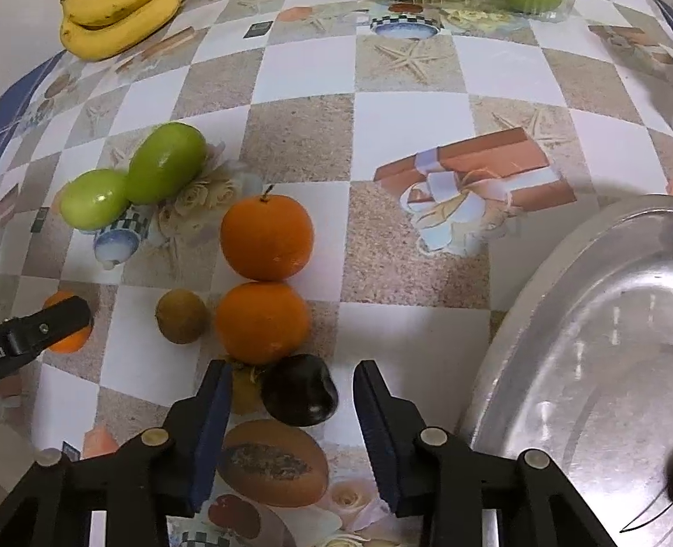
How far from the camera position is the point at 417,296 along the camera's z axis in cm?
14.9

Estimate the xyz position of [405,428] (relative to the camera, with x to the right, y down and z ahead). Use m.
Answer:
(0.019, 0.039, 0.084)

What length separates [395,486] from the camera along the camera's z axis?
0.069m

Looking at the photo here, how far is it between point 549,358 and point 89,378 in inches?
9.26

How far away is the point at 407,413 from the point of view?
0.090 meters

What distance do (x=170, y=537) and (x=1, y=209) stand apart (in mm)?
358

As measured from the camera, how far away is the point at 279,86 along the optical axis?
0.202 meters

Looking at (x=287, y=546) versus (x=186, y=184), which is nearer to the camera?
(x=287, y=546)

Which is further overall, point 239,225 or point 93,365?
point 93,365

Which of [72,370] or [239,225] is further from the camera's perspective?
[72,370]

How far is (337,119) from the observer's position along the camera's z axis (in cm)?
18.5

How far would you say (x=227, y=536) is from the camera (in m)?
0.125

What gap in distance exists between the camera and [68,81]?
29.6cm

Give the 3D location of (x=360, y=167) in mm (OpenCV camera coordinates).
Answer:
(13, -53, 173)

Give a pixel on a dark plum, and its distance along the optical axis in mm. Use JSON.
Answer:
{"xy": [300, 389], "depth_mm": 125}

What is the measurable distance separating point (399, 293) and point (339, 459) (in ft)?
0.243

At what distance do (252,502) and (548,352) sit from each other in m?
0.140

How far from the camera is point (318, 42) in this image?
0.689ft
